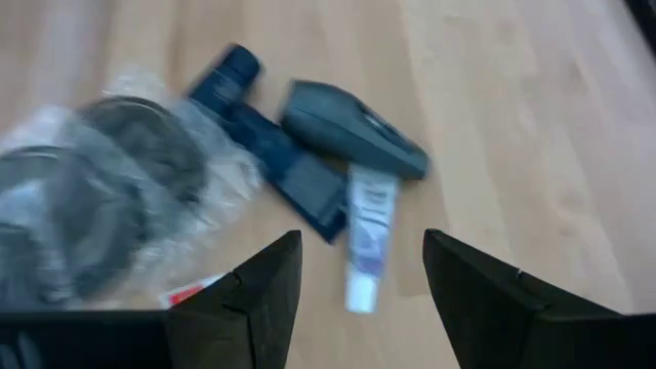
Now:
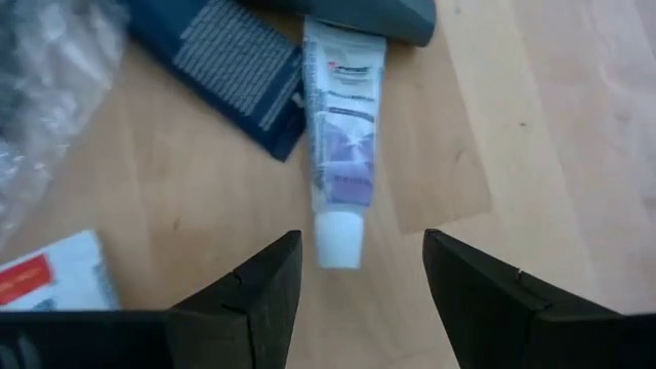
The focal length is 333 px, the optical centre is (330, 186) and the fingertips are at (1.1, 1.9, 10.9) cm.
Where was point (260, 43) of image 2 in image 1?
[325, 176]
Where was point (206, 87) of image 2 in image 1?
[295, 201]
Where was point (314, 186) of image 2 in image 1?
[348, 262]
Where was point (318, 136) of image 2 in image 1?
[352, 232]
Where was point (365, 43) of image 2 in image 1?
[385, 178]
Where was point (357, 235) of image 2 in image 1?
[372, 292]
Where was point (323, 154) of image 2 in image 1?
[354, 243]
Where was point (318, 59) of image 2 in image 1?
[357, 186]
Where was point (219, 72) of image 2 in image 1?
[303, 193]
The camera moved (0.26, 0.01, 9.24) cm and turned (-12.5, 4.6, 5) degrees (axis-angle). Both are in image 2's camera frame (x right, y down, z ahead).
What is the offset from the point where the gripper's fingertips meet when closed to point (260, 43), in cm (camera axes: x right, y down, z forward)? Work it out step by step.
In image 1: (325, 176)
Lens distortion: small
Corrected for the turn = (325, 176) rotated by (12.5, -4.6, -5) degrees = (293, 103)
Disparity in y = 103 - 43 = 60 px
Pixels from centre = 103 - 186 = -83 px
Depth = (focal length * move down - pixels from centre * move ahead) / disparity = (333 * 0.01 - (-83) * 9.24) / 60 = (3.33 - (-766.92)) / 60 = 770.25 / 60 = 12.8 cm
Right of the camera = (x - centre x) * depth / focal length = (260 - 330) * 12.8 / 333 = -2.7 cm
Down from the camera = (y - centre y) * depth / focal length = (43 - 186) * 12.8 / 333 = -5.5 cm
From the fingertips = (right, down, depth) - fingertips = (-2.7, -5.5, 12.8) - (1.1, 1.9, 10.9) = (-3.8, -7.4, 1.9) cm
Would closing now pinch that exact spot? no
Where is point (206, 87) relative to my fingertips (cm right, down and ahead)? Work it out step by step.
In image 1: (295, 201)
Lens distortion: small
Corrected for the turn = (295, 201) rotated by (12.5, -4.6, -5) degrees = (265, 132)
Disparity in x = 265 - 206 = 59 px
Pixels from centre = 265 - 330 = -65 px
Depth = (focal length * move right - pixels from centre * move ahead) / disparity = (333 * 0.26 - (-65) * 9.24) / 59 = (86.58 - (-600.6)) / 59 = 687.18 / 59 = 11.6 cm
Right of the camera = (x - centre x) * depth / focal length = (206 - 330) * 11.6 / 333 = -4.3 cm
Down from the camera = (y - centre y) * depth / focal length = (87 - 186) * 11.6 / 333 = -3.4 cm
From the fingertips = (right, down, depth) - fingertips = (-4.3, -3.4, 11.6) - (1.1, 1.9, 10.9) = (-5.4, -5.3, 0.7) cm
Would closing now pinch that exact spot? no
